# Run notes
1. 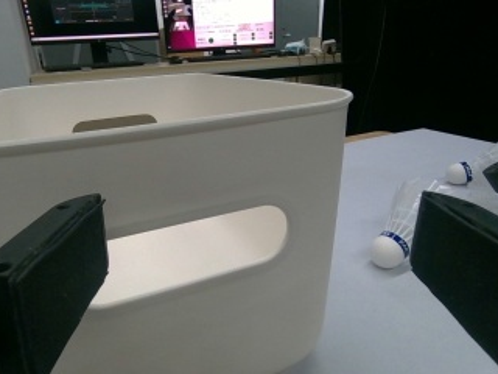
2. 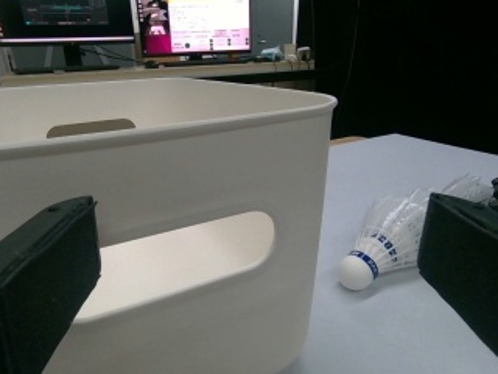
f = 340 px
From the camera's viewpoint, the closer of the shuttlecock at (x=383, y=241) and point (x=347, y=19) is the shuttlecock at (x=383, y=241).
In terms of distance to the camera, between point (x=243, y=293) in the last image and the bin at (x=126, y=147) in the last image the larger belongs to point (x=243, y=293) in the last image.
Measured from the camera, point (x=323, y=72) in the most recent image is 159.2 centimeters away.
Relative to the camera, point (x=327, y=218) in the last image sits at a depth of 37.4 centimeters.
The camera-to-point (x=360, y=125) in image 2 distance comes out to 154.7 centimeters.
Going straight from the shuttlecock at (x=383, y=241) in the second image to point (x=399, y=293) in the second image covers 4.2 centimeters.
